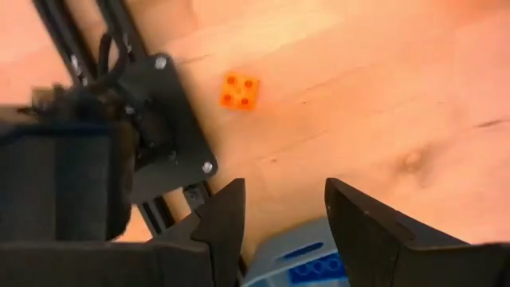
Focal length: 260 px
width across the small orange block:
0.037 m
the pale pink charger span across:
No pale pink charger in view
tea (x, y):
Not visible
